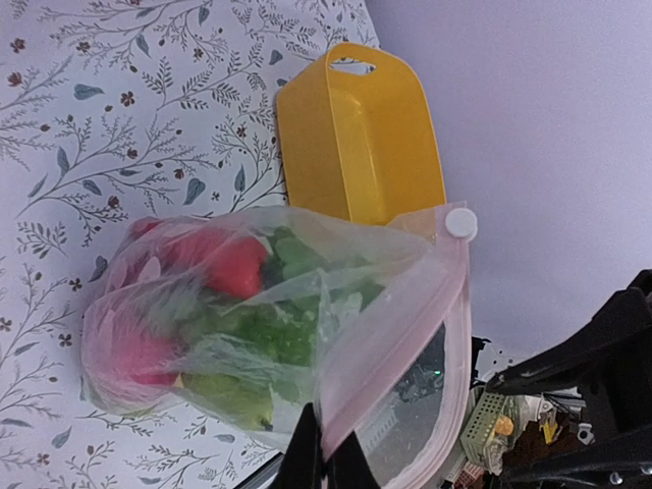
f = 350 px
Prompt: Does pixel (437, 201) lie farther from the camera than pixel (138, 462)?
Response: yes

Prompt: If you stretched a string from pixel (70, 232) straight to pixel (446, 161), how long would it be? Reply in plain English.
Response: Looks like 65.5 centimetres.

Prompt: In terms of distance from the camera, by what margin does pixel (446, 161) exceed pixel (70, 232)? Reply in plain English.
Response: Pixel (446, 161) sits 40.6 centimetres further back.

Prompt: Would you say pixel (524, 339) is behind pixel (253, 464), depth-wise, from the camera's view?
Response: yes

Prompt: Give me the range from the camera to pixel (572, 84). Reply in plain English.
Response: Close to 44.4 centimetres.

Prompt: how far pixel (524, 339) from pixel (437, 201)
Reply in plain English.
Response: Close to 47.3 centimetres.

